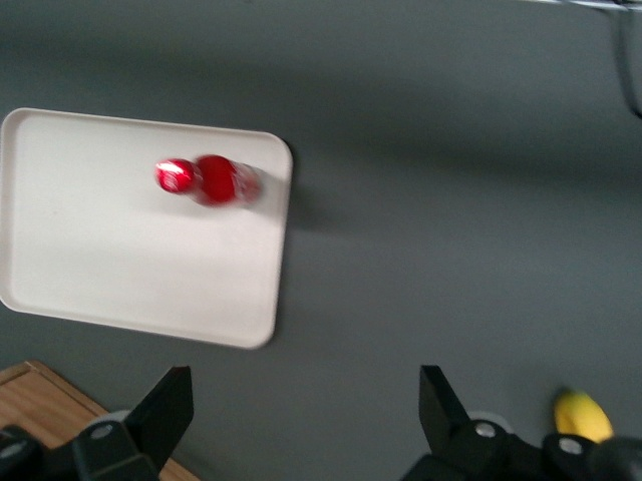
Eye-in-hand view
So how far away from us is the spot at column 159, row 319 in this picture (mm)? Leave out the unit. 502
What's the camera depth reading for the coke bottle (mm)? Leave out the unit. 346
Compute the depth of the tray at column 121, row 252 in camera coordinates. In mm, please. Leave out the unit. 499
